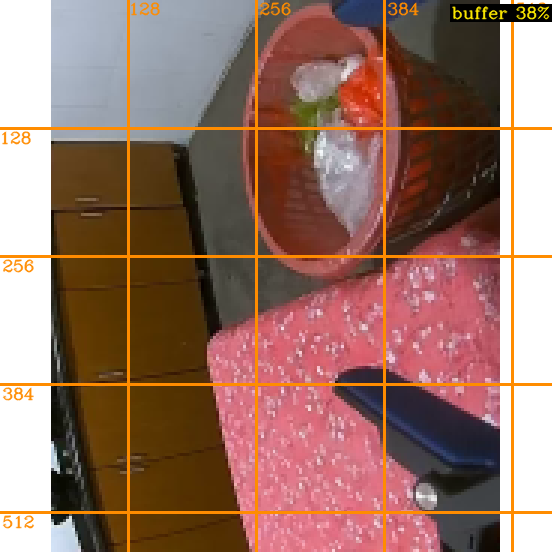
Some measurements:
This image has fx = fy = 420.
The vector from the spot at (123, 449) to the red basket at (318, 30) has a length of 1.703 meters.
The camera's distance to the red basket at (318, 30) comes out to 0.387 meters.
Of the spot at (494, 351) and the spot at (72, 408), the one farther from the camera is the spot at (72, 408).
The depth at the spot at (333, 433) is 0.414 meters.
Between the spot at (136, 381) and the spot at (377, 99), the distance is 1.620 meters.
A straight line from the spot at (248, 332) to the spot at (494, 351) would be 0.367 meters long.
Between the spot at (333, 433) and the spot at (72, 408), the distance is 1.468 meters.
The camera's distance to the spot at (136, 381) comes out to 1.681 meters.
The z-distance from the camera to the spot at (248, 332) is 0.565 meters.
